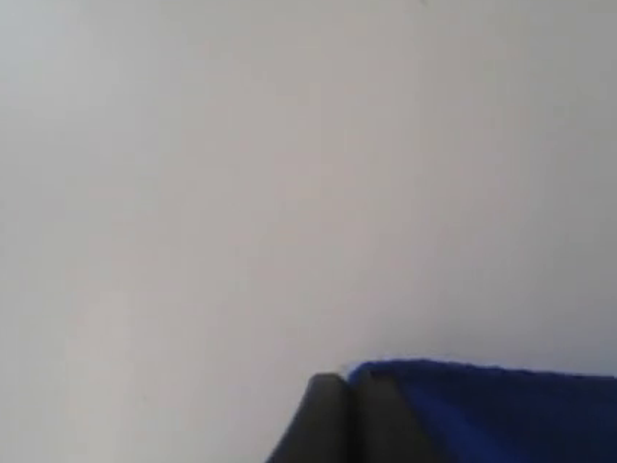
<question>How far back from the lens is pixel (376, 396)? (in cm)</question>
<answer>10.4</answer>
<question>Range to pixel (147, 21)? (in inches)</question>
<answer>7.8</answer>
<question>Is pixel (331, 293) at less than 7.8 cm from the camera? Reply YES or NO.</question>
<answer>NO.</answer>
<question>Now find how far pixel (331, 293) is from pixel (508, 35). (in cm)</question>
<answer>8.4</answer>
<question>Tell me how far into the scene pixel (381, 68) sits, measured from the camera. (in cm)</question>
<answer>18.9</answer>
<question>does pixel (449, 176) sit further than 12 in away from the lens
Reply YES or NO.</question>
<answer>NO.</answer>
